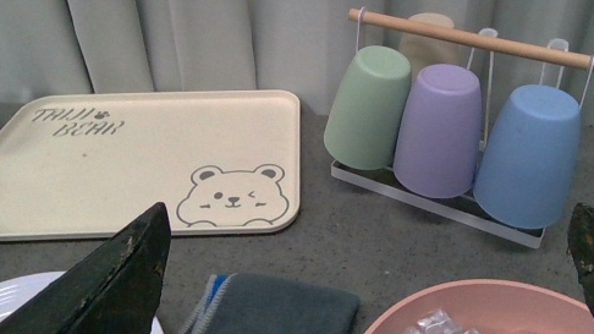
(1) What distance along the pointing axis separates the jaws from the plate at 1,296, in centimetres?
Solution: The plate at 1,296 is 18.1 centimetres ahead.
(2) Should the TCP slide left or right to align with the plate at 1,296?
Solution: Left, that's it.
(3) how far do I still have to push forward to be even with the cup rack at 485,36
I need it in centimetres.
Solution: Around 36.4 centimetres to go.
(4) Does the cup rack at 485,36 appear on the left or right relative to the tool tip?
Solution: Right.
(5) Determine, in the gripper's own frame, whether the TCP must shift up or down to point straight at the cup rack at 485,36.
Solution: You'd move down.
